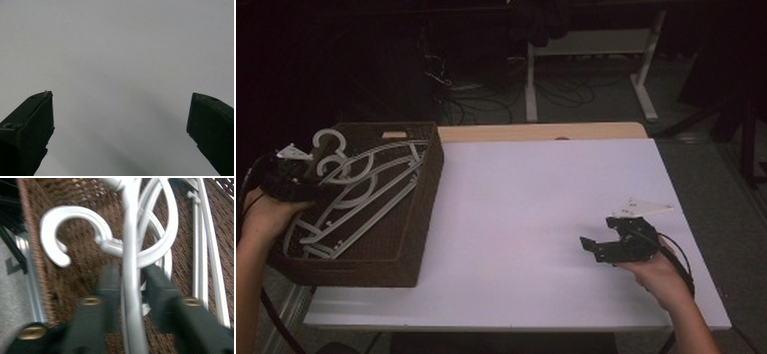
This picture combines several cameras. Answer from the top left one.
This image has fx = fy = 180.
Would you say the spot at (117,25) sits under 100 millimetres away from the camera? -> No.
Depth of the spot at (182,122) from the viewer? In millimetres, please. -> 172 millimetres.
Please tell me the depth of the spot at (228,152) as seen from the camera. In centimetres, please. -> 7.6 centimetres.
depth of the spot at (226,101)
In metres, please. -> 0.184 metres.
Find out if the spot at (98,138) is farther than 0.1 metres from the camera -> Yes.
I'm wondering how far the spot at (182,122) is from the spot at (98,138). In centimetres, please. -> 7.7 centimetres.
